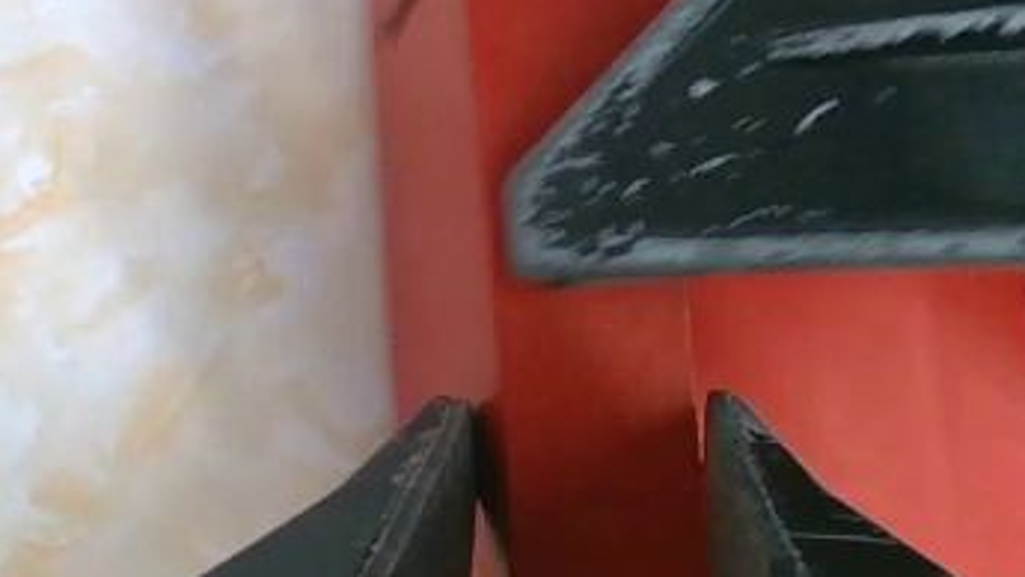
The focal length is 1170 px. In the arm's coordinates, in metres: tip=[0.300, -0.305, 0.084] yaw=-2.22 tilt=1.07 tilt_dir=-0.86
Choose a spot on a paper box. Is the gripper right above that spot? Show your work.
Paper box: pixel (565, 10)
Going straight down, the gripper lands at: (587, 428)
Error right in the picture ≈ -0.008 m
Error up in the picture ≈ 0.049 m
Picture right, in the arm's axes = (cos(yaw), sin(yaw)) = (cos(-2.22), sin(-2.22)) = (-0.605, -0.797)
Picture up, in the arm's axes = (-sin(yaw), cos(yaw)) = (0.797, -0.605)
Move = error right × picture right + error up × picture up = -0.008 × (-0.605, -0.797) + 0.049 × (0.797, -0.605) = (0.044, -0.023) m
Target = tip + move = (0.300, -0.305) + (0.044, -0.023) = (0.344, -0.328) m
Length of the move = √(0.044² + (-0.023)²) = 0.050 m
Lined up (within 0.02 m)? 0.050 ≥ 0.02, so no
